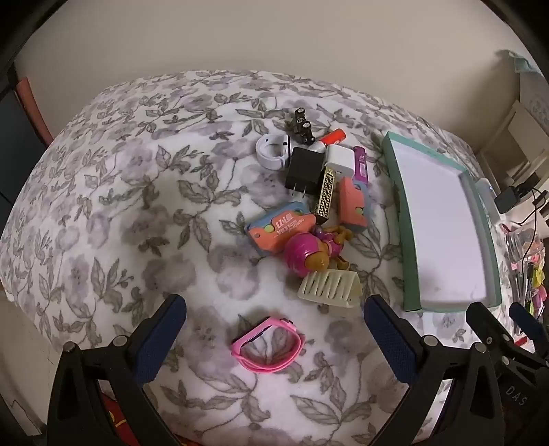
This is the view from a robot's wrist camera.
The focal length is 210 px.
The camera's distance to the surface at (357, 97) is greater than its distance to the surface at (161, 131) by 9 centimeters.
The distance from the surface at (161, 131) to the surface at (211, 305) is 31 centimeters.
The depth at the surface at (211, 305) is 19 centimeters.
Looking through the camera, the surface at (411, 262) is about 20 centimeters away.
Depth-wise, of the surface at (359, 129) and the surface at (148, 149), the nearer is the surface at (148, 149).
The surface at (359, 129) and the surface at (411, 262) are 26 centimeters apart.
